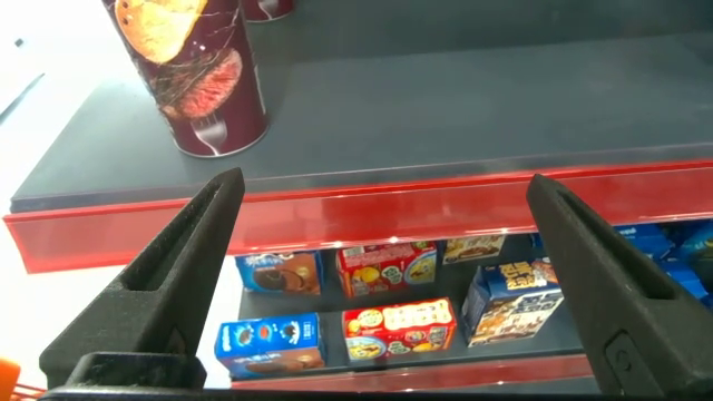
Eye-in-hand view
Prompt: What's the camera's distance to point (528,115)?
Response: 9.7 inches

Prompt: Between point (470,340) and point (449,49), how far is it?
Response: 15.8 inches

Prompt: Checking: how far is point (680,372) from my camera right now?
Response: 2.6 inches

